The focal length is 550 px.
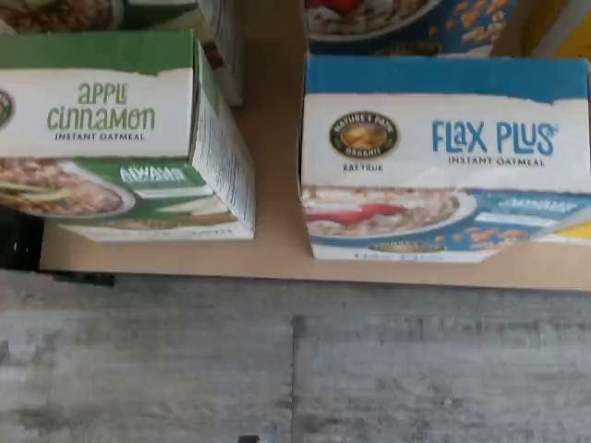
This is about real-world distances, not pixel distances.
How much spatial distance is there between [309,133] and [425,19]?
0.466 feet

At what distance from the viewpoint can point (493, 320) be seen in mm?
497

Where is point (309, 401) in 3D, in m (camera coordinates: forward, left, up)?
(0.497, -0.006, -0.151)

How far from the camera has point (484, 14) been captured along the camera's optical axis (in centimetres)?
33.6

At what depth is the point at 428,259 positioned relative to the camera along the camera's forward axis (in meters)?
0.411

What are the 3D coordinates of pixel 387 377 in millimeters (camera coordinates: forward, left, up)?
(496, -75, -130)

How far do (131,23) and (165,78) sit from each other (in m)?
0.105

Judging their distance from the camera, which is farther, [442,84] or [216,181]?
[216,181]

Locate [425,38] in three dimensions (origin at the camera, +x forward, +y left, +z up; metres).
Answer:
(0.355, -0.077, 0.123)

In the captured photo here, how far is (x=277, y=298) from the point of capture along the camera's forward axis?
513 millimetres

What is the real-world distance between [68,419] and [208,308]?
16.0 centimetres

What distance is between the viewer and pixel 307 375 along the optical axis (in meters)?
0.501

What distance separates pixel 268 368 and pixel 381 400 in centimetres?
10.5

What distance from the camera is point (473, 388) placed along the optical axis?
49.0cm

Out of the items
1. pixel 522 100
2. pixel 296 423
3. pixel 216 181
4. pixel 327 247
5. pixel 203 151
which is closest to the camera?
pixel 522 100

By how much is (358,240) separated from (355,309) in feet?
0.602

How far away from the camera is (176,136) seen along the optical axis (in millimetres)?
246

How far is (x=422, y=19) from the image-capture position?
13.14 inches

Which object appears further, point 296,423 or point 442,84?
point 296,423

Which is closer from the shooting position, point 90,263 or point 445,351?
point 90,263

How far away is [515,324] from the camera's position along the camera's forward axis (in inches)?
19.52

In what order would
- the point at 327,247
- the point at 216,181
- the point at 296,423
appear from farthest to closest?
the point at 296,423 → the point at 327,247 → the point at 216,181

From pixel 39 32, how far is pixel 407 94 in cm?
24.3
